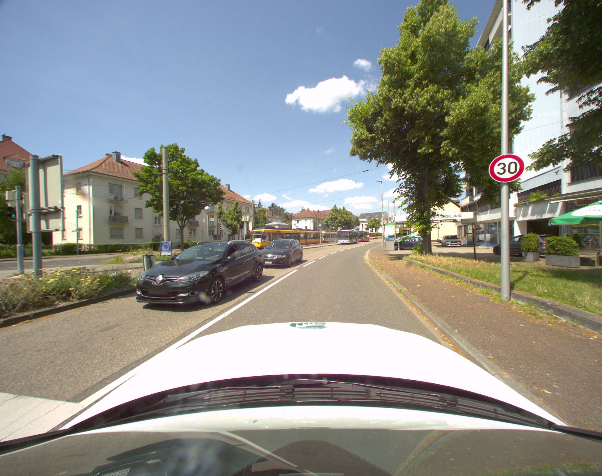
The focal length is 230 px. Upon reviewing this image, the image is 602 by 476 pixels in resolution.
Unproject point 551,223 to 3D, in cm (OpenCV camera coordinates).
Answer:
(1180, -63, 1079)

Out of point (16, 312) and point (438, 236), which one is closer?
point (16, 312)

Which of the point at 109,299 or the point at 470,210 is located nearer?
the point at 109,299

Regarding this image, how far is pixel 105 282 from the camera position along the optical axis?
6.04 m

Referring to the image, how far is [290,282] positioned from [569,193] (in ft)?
57.6

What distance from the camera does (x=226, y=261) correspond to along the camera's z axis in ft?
19.9

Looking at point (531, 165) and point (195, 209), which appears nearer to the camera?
point (531, 165)

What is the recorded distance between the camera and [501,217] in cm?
2237

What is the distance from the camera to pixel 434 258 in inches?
464

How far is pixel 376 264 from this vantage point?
1237 cm

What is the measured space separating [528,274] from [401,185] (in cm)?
819

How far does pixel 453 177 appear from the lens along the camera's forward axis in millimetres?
15061

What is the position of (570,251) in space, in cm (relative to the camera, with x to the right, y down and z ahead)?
(1144, 61, 971)

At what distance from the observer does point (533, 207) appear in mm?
18000

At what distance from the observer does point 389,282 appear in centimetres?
762

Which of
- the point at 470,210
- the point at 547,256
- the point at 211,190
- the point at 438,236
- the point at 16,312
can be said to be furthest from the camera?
the point at 438,236

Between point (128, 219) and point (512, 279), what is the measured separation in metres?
39.9

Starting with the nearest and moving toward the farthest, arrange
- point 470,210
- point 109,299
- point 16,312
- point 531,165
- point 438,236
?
point 16,312 → point 109,299 → point 531,165 → point 470,210 → point 438,236

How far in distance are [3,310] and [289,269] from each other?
857cm

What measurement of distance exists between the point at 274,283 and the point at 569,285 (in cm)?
756

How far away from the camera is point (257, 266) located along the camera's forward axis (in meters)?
8.09

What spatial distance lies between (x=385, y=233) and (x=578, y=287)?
2001 centimetres

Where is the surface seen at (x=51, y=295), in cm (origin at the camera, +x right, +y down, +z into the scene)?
(-583, 134, 518)
